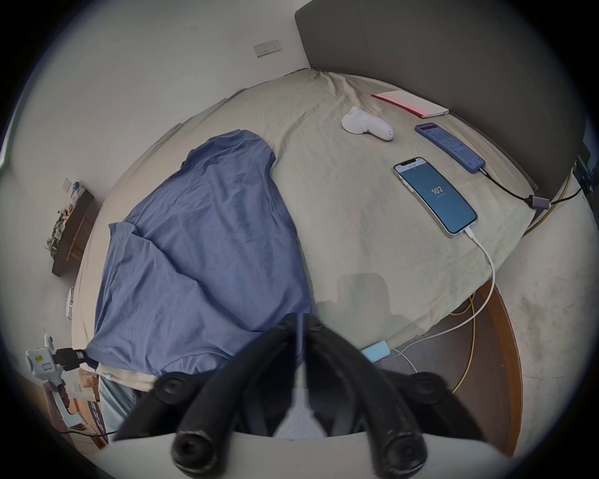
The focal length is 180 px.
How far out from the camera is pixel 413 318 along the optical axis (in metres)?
0.15

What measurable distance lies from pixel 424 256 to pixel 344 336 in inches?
5.12

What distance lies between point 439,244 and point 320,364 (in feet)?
0.67

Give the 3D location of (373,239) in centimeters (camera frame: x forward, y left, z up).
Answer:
(20.4, -9.1, 0.1)

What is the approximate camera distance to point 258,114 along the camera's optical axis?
51.4 centimetres

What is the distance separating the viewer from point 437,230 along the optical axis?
0.611 feet

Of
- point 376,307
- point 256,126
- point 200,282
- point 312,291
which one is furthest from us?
point 256,126

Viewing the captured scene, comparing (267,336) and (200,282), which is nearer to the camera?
(267,336)

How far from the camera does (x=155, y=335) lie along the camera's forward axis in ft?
0.67

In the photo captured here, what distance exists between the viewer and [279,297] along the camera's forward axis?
19.4 centimetres

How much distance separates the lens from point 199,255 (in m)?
0.26

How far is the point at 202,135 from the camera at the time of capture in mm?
573

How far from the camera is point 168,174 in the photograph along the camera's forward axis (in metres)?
0.48

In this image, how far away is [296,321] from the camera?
96 millimetres

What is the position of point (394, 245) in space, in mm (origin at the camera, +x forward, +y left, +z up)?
(193, -114, -7)

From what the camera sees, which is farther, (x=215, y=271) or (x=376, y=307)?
(x=215, y=271)

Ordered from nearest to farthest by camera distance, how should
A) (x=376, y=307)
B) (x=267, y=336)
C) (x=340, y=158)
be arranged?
(x=267, y=336) < (x=376, y=307) < (x=340, y=158)

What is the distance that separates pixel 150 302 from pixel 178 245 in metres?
0.12

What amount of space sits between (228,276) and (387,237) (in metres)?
0.21

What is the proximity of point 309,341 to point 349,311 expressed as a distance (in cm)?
10.4

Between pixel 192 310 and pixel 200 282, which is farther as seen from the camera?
pixel 200 282

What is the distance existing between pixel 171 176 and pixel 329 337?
59.2 cm

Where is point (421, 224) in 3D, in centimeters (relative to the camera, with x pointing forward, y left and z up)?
(19.6, -15.9, 1.9)
